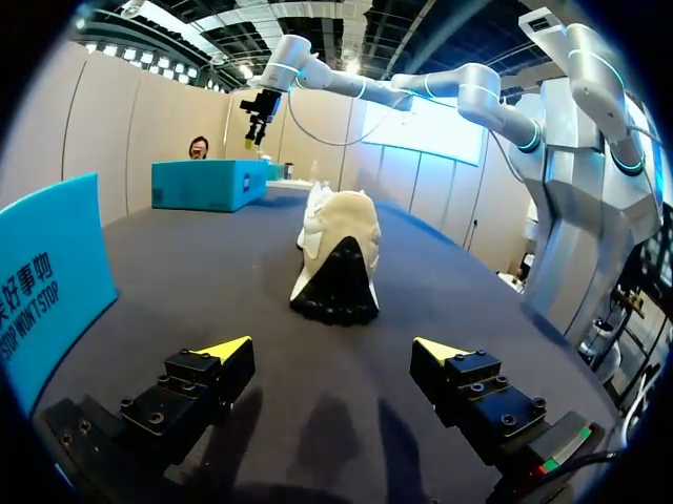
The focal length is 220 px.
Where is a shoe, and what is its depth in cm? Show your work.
Position in the image: (332, 293)
Opposite edges: (332, 324), (347, 191)
Size in the image = √((347 − 332)² + (324 − 191)²) = 134 px
Actual size ≈ 12.6 cm
Distance from the camera = focal length × actual size / size in the image = 220 × 12.6 / 134 = 20.7 cm
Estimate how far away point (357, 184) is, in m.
2.35
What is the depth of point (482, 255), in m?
2.31
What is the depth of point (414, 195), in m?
2.23
